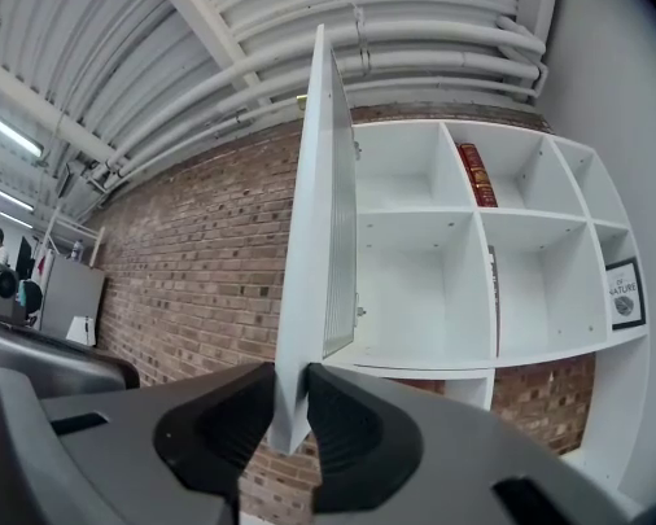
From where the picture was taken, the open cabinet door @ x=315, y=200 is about 13 centimetres away.
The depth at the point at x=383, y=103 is 99 centimetres.
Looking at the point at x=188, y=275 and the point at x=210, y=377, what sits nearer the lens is the point at x=210, y=377.
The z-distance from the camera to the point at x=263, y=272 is 80 centimetres.
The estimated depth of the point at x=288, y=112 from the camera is 105 centimetres.
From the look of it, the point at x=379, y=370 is 34 centimetres from the camera.
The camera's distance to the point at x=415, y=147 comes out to 59 centimetres.
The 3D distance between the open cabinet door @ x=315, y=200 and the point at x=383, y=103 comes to 130 centimetres.
